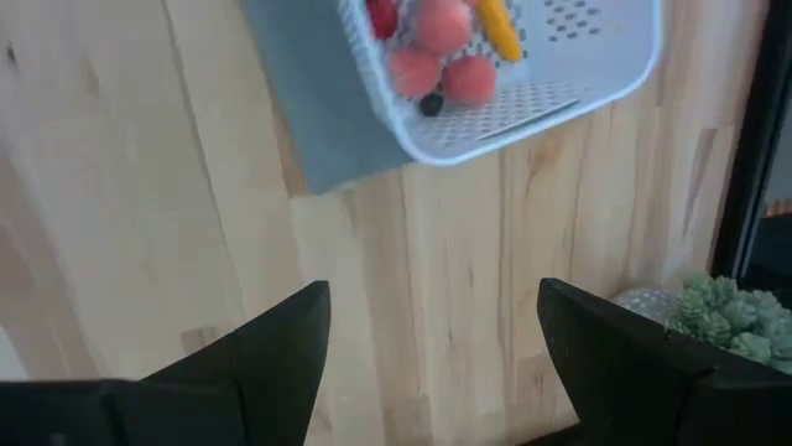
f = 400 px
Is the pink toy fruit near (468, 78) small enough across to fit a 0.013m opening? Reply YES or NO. NO
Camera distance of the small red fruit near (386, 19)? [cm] Looks like 23.1cm.
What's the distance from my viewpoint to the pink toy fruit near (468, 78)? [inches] Maybe 9.6in.
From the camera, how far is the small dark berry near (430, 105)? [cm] 25.9cm.
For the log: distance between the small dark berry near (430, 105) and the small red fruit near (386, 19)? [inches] Best guess: 2.3in.
